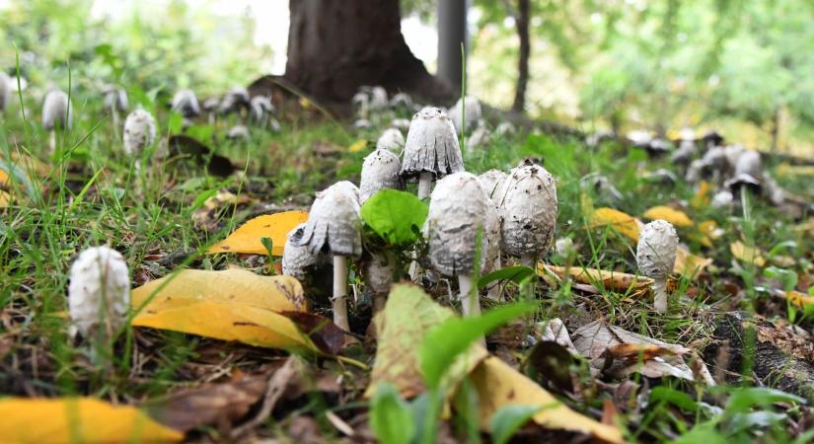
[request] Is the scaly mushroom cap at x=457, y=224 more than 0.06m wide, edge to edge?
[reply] no
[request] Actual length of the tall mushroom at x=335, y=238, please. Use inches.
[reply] 3.5in
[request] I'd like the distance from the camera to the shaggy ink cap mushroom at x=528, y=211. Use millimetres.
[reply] 698mm
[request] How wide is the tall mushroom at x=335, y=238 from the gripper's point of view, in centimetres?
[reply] 3.8cm
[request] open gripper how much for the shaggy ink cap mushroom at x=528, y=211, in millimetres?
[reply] 41mm
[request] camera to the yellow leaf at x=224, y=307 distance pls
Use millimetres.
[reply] 576mm
